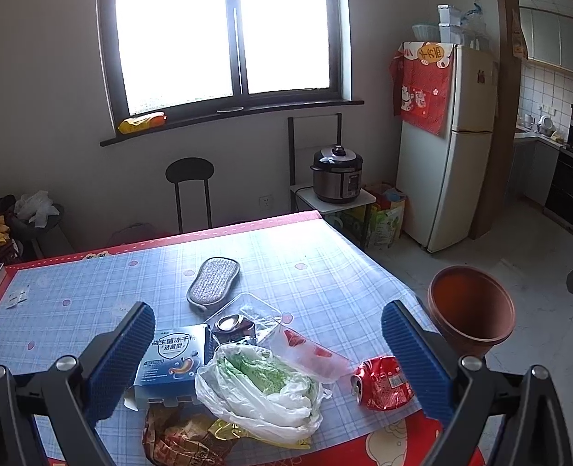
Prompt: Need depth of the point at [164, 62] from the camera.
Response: 1.22 m

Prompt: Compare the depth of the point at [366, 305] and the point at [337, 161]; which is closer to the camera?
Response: the point at [366, 305]

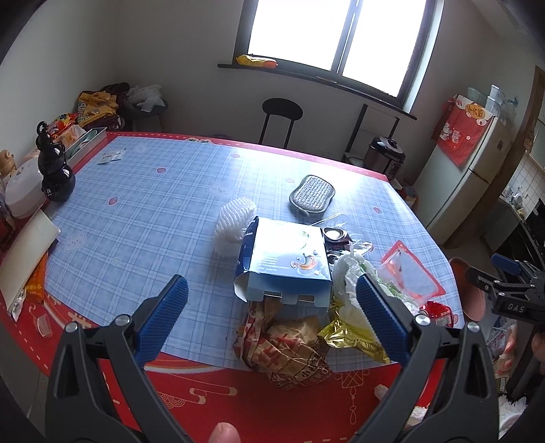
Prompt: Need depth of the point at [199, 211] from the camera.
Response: 0.43 m

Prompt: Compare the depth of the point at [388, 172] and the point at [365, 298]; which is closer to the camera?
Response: the point at [365, 298]

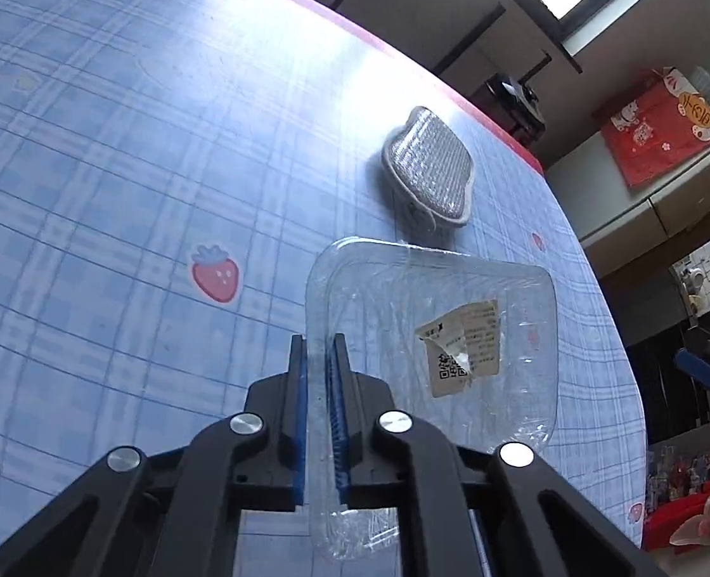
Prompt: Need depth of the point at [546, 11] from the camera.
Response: 1.19 m

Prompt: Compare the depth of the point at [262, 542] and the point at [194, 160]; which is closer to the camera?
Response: the point at [262, 542]

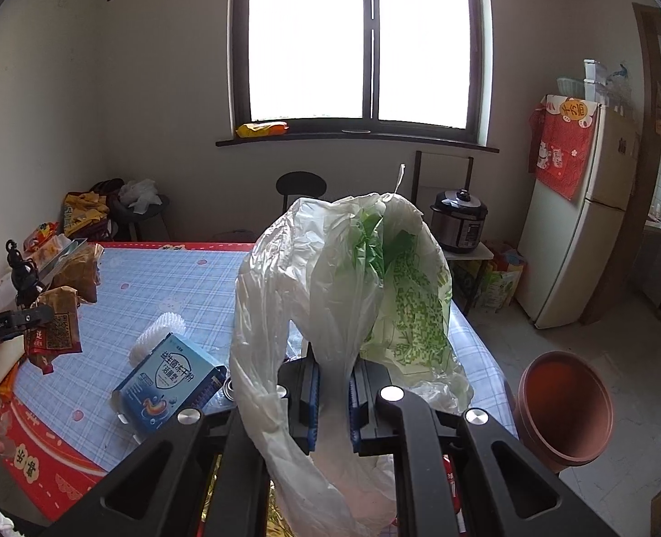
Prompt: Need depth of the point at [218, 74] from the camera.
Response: 1.06 m

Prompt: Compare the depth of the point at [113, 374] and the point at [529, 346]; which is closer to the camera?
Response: the point at [113, 374]

